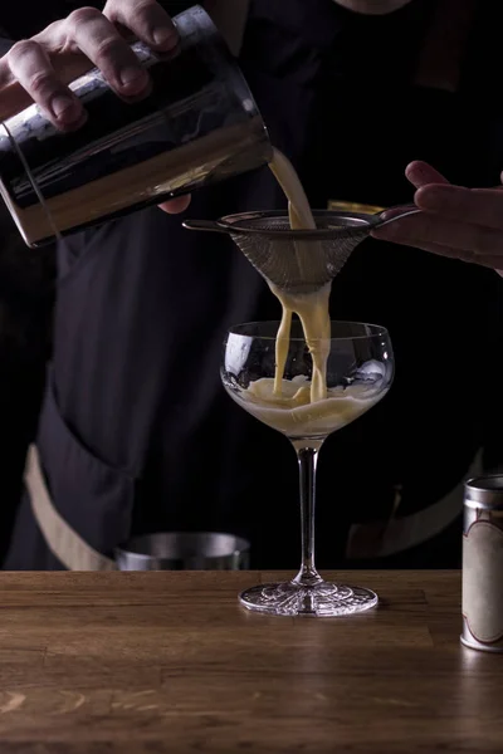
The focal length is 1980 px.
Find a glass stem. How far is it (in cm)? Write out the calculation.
Position in the image: (307, 515)
Opposite edges: (307, 448), (308, 586)
Size in the image = √((308 - 307)² + (586 - 448)²) = 138 px
True size ≈ 7.7 cm
Depth = focal length × true size / size in the image = 1980 × 7.7 / 138 = 110.5 cm
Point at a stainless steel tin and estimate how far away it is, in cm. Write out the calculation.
Position in the image: (184, 552)
Opposite edges: (116, 553), (249, 549)
Size in the image = √((249 - 116)² + (553 - 549)²) = 133 px
True size ≈ 8.8 cm
Depth = focal length × true size / size in the image = 1980 × 8.8 / 133 = 131.0 cm
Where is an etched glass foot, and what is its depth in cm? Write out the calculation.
Position in the image: (308, 600)
Opposite edges: (239, 598), (377, 601)
Size in the image = √((377 - 239)² + (601 - 598)²) = 138 px
True size ≈ 7.6 cm
Depth = focal length × true size / size in the image = 1980 × 7.6 / 138 = 109.0 cm
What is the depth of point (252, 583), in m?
1.132
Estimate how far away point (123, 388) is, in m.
1.482
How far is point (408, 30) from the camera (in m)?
1.411
